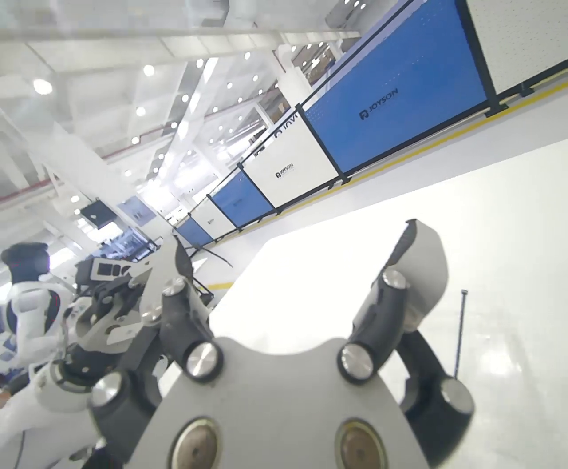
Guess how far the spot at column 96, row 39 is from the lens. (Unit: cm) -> Estimated at 313.8 cm.
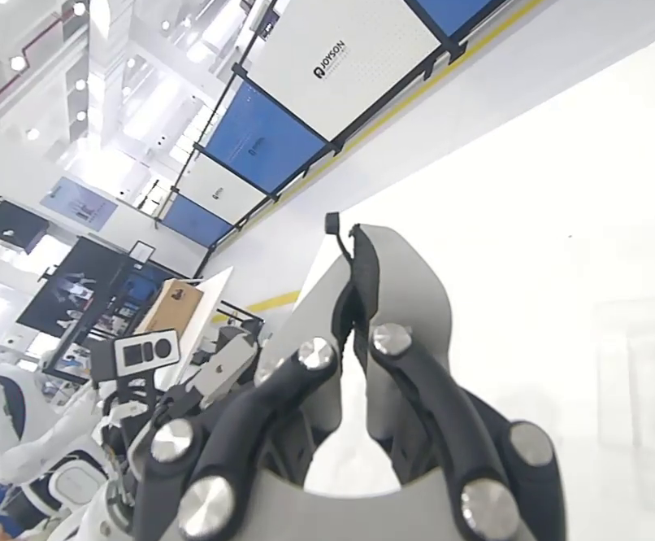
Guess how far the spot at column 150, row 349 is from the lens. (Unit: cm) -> Estimated at 34.8 cm.
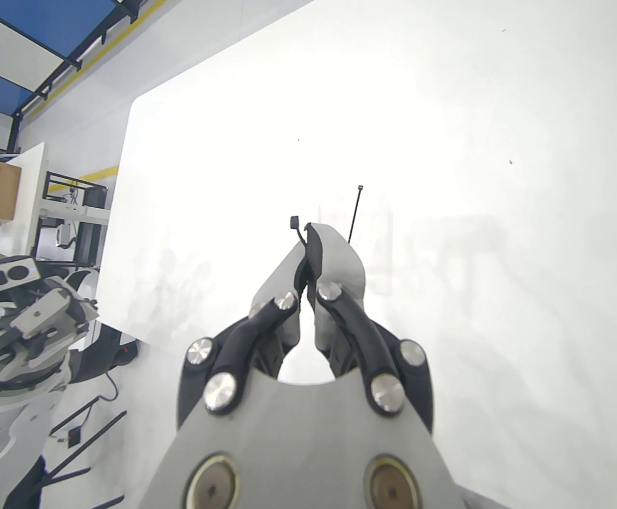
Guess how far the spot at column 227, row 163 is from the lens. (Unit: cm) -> Estimated at 37.4 cm.
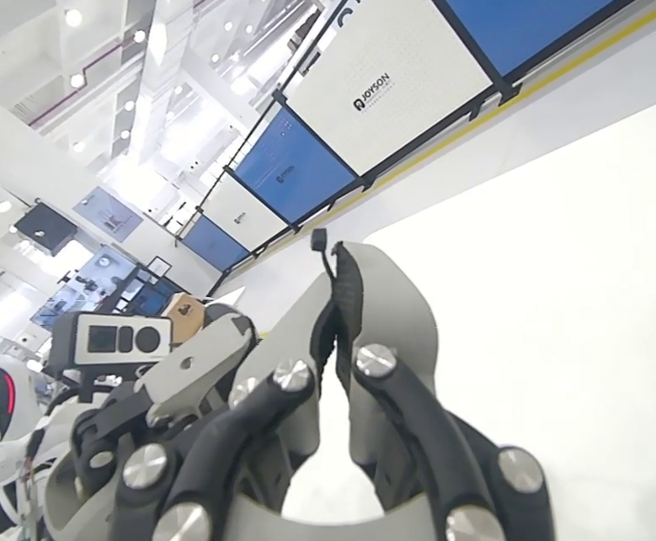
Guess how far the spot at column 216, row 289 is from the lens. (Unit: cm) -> Estimated at 502.2 cm.
